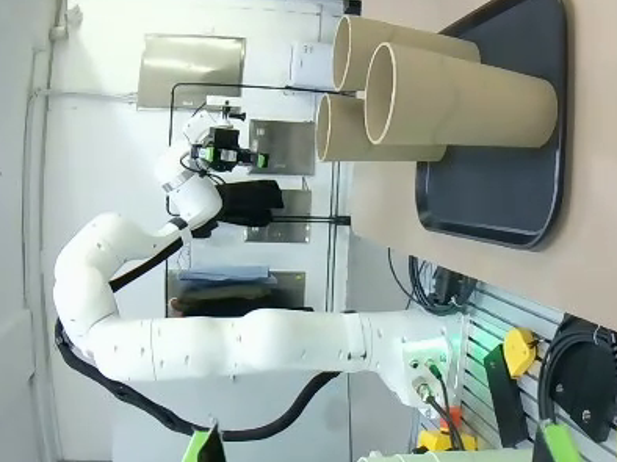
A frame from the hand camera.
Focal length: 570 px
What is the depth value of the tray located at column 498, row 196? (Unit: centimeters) 58 cm
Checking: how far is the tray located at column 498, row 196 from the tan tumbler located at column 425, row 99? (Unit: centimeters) 18 cm
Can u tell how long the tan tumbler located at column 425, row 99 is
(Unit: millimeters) 170 mm
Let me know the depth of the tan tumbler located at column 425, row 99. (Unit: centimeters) 43 cm
